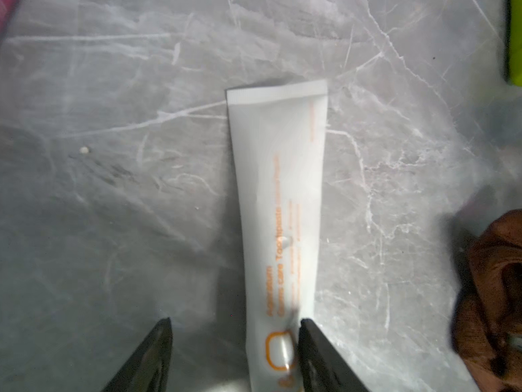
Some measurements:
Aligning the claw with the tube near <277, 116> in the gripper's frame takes 0.8 in to the right and 2.8 in up.
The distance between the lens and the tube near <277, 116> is 4.7 in.
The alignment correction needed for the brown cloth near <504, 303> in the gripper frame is 6.7 in to the right and 1.3 in down.
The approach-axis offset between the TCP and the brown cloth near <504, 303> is 1.5 in.
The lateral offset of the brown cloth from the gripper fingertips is 6.7 in to the right.
